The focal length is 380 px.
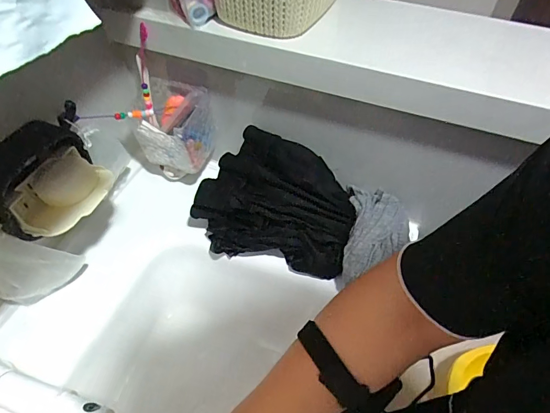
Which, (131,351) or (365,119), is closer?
(365,119)

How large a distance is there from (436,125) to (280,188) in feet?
0.671

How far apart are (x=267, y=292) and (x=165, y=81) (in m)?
0.348

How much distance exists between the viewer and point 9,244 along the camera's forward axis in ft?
1.417

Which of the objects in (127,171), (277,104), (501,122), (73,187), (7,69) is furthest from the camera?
(127,171)

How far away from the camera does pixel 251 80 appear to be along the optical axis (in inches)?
19.53

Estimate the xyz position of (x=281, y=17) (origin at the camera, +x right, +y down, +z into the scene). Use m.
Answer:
(0.007, -0.212, 0.430)

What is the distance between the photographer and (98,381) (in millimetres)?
545

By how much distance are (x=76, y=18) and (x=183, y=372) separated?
0.498m

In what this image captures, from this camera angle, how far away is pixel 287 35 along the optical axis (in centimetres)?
45.1

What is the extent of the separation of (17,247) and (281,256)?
327 millimetres

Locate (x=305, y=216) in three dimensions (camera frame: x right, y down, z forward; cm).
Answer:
(4.1, 1.3, 51.5)

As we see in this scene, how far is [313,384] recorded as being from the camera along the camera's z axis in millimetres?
339

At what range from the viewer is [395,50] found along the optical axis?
0.624 meters

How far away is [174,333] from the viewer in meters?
0.589

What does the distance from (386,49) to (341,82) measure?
9.41 inches

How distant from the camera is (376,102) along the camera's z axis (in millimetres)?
447

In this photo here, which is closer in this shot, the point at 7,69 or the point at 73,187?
the point at 7,69

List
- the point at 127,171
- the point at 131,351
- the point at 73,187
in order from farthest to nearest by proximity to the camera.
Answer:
the point at 127,171, the point at 131,351, the point at 73,187

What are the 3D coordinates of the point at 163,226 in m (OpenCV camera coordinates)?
(-0.203, 0.037, 0.697)

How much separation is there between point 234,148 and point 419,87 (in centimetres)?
31.7

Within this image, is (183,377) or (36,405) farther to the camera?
(183,377)

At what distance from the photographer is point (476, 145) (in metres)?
0.446
